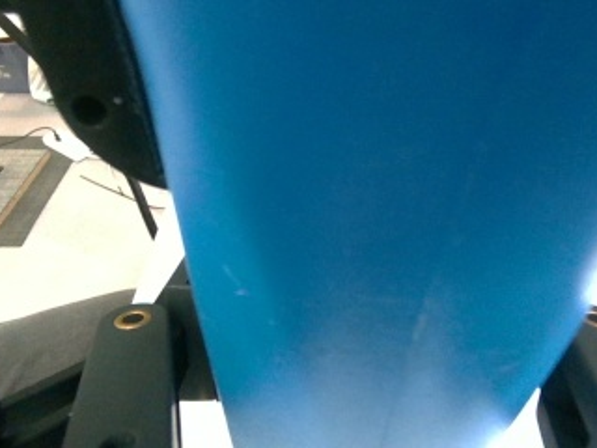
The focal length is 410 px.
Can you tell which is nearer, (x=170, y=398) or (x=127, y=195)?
(x=170, y=398)

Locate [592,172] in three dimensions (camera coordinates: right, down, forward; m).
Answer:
(0.036, -0.006, 0.050)

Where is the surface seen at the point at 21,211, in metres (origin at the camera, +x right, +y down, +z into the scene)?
(-0.917, -0.040, 1.337)

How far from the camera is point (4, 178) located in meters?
1.42

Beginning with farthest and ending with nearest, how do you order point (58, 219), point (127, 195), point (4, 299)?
point (127, 195) → point (58, 219) → point (4, 299)

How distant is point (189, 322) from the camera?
83 mm

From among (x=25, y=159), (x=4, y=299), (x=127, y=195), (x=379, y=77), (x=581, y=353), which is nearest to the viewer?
(x=379, y=77)

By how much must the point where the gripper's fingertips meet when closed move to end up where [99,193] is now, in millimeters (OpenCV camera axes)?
(-703, -114, 1302)

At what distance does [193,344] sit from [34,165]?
171.1cm

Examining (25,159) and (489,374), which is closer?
(489,374)

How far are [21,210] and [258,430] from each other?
1560 mm

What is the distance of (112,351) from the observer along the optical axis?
0.225 ft

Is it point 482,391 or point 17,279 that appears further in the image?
point 17,279

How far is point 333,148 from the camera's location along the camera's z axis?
4.9 cm

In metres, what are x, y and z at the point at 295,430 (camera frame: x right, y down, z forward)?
(0.000, 0.038, 0.075)

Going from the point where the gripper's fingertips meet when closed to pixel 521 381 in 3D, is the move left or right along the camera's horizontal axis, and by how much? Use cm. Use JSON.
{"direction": "right", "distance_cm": 2.6}

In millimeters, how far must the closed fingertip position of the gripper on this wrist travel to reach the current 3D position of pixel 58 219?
1439

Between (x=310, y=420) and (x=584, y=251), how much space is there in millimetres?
51

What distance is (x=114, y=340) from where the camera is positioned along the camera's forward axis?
0.07 meters

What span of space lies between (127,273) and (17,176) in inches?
25.57

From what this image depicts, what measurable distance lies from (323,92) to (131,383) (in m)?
0.05

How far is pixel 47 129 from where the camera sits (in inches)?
65.95

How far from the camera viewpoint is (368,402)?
0.231 feet

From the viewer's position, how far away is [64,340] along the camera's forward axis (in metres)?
0.38

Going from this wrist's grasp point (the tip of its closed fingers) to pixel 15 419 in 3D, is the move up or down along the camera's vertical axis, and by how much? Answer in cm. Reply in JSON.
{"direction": "down", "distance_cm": 2.6}

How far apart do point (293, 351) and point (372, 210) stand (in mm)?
28

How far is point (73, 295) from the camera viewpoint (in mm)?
1113
